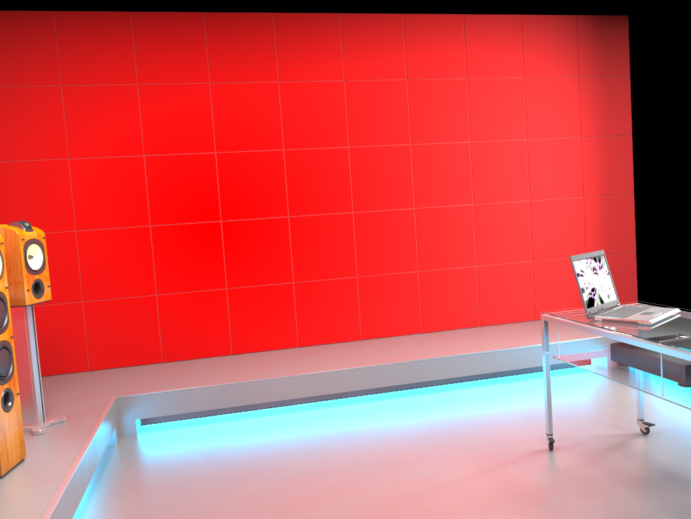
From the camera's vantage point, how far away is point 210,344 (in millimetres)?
4431

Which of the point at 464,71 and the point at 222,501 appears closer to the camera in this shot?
the point at 222,501

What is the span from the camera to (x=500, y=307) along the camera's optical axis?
4931mm

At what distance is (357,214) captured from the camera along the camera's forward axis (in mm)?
4623

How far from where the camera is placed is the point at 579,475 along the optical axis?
2671mm

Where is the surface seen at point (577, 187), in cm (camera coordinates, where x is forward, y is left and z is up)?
(503, -195, 60)

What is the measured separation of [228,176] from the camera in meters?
4.40

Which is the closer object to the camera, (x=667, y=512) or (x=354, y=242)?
(x=667, y=512)

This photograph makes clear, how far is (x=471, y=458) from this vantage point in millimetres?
2932

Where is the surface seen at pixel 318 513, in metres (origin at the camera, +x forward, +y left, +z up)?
(2.48, 0.11, -1.05)

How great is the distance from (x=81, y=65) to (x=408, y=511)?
3.58 meters

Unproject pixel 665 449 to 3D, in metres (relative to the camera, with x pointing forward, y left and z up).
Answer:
(2.88, -1.54, -0.91)

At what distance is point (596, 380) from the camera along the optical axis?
4.06 meters

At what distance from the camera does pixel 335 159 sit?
4.56m

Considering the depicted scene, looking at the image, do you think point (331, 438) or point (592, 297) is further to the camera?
point (331, 438)

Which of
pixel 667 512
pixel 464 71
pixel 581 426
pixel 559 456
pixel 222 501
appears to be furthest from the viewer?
pixel 464 71

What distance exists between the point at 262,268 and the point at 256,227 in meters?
0.31

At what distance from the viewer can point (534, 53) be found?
4.88m

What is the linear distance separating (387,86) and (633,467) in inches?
123

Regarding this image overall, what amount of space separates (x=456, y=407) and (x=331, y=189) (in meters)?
1.87

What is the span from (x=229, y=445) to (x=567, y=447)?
1.79 metres

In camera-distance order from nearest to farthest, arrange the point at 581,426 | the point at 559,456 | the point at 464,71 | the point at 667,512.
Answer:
1. the point at 667,512
2. the point at 559,456
3. the point at 581,426
4. the point at 464,71

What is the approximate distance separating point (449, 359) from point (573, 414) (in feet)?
2.83
